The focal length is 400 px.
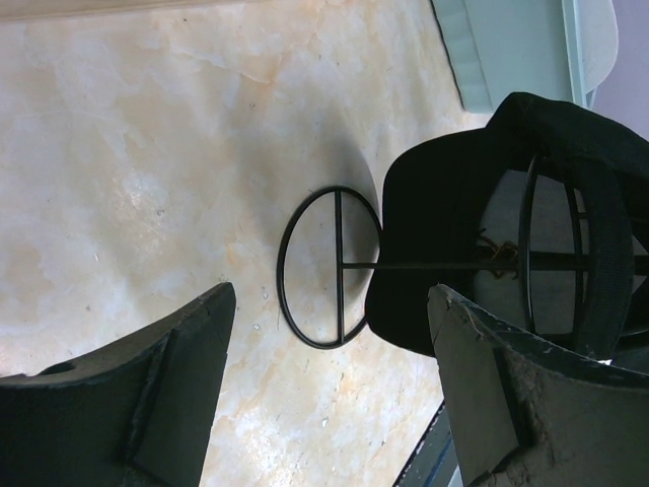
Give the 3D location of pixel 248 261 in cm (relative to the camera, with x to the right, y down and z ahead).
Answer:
(-5.7, 1.2, 28.2)

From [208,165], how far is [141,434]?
200mm

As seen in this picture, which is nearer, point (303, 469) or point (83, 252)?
point (83, 252)

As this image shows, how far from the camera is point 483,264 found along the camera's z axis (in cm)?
31.6

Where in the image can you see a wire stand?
(325, 266)

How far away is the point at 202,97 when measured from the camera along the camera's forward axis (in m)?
0.248

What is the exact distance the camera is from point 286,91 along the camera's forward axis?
29.9 cm

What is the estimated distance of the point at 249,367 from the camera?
0.288 metres

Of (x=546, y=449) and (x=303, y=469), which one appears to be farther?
(x=303, y=469)

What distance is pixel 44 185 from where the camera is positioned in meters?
0.188

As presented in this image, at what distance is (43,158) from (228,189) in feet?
0.344

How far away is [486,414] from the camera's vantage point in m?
0.094

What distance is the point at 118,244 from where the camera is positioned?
215 millimetres

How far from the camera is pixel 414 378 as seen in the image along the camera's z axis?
1.568ft

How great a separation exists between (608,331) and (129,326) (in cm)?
23.5

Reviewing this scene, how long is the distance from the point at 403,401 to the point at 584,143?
0.364m

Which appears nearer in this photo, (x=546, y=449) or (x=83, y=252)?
(x=546, y=449)

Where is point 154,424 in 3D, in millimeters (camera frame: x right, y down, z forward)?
(-37, 38, 84)
